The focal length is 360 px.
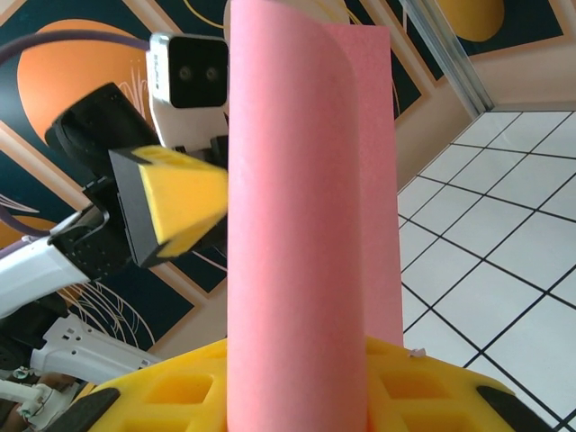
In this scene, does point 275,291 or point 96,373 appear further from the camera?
point 96,373

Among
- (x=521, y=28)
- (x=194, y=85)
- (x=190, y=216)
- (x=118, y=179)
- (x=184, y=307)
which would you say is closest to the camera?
(x=190, y=216)

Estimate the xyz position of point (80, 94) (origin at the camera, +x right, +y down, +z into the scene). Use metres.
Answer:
(-0.378, -0.228, 0.643)

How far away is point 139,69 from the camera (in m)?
0.650

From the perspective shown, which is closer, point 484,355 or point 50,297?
point 484,355

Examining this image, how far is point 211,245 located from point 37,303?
0.365 meters

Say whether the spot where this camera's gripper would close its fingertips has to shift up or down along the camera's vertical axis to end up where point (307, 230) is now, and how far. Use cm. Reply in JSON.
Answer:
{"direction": "up", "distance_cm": 3.3}

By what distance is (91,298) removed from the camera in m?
0.750

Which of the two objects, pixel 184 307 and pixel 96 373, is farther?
pixel 184 307

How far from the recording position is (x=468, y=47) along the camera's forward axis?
0.725 m

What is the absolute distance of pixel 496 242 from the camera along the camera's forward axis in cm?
49.9

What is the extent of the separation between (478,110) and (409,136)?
0.564 ft

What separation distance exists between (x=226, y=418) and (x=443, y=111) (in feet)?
2.868

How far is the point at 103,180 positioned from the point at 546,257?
1.617 ft

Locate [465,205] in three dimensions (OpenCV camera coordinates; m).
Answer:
(0.301, -0.024, 0.597)

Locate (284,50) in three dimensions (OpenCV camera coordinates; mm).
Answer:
(0, -26, 55)

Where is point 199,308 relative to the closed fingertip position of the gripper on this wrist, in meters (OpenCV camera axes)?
(-0.204, 0.168, 0.718)

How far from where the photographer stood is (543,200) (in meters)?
0.495

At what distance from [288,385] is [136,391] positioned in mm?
32

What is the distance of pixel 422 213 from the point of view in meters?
0.663

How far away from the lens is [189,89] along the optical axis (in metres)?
0.217

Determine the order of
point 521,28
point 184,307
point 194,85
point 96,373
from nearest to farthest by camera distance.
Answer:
point 194,85 < point 96,373 < point 521,28 < point 184,307

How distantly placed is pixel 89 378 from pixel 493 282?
21.01 inches

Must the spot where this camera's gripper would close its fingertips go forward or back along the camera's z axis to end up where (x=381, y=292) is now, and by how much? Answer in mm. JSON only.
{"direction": "forward", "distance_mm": 48}

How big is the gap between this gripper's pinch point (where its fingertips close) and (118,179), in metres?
0.129

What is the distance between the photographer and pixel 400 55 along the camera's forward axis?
0.751 m

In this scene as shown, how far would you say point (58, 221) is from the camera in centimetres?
69.6
